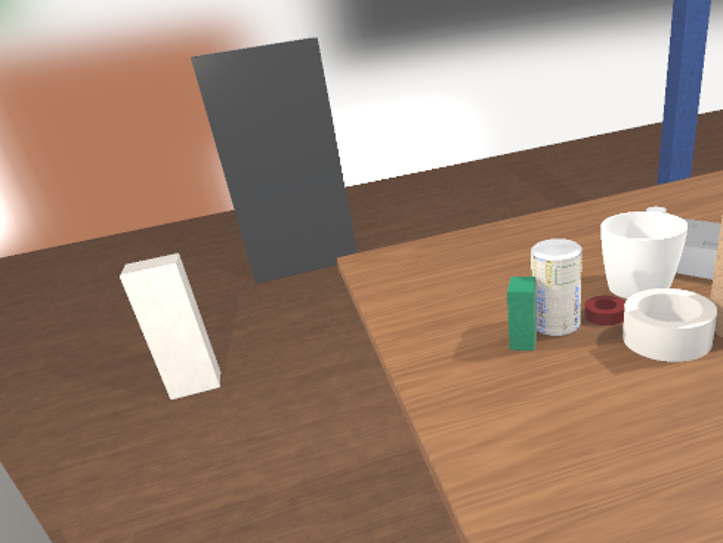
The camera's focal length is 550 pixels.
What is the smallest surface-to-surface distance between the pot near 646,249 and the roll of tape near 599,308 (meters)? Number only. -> 0.03
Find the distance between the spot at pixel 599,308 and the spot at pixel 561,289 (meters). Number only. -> 0.12
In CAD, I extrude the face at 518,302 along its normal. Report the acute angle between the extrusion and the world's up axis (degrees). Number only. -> 90
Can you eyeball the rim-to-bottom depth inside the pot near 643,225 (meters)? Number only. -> 0.10
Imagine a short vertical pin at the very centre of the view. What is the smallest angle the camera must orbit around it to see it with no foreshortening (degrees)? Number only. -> 23
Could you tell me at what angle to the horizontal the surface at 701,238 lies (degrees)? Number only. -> 2
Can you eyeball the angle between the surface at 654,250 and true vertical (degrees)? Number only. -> 5
